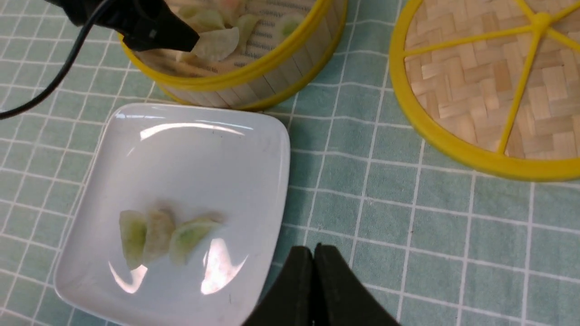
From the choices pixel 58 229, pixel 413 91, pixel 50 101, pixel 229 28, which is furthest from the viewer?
pixel 50 101

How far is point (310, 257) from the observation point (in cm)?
10.5

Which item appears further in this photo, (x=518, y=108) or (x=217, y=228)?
(x=217, y=228)

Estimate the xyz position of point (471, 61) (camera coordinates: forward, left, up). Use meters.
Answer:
(0.381, -0.159, 0.100)

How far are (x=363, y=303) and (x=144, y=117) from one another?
46.1 cm

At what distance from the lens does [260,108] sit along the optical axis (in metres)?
0.46

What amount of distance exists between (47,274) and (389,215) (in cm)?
40.2

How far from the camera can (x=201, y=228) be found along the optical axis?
0.43 m

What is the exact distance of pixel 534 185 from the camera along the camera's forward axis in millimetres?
356

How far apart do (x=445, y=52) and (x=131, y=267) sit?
0.38m

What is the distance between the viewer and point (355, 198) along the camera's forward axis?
0.40 meters

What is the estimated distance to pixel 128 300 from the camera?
0.44m

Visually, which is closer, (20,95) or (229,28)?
(229,28)

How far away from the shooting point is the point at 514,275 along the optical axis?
13.35 inches

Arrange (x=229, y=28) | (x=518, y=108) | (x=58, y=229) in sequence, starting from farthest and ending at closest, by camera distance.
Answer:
(x=58, y=229), (x=229, y=28), (x=518, y=108)

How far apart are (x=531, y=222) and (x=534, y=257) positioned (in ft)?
0.10

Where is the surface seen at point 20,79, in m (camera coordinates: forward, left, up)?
(0.613, 0.414, 0.136)

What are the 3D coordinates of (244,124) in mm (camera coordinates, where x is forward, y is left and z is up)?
(447, 59, 50)

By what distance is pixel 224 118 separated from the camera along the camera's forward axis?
456 mm

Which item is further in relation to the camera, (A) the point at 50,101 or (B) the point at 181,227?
(A) the point at 50,101

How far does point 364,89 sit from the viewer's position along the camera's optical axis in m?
0.43

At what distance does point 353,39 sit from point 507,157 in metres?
0.21

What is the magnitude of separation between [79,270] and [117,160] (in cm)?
12.9
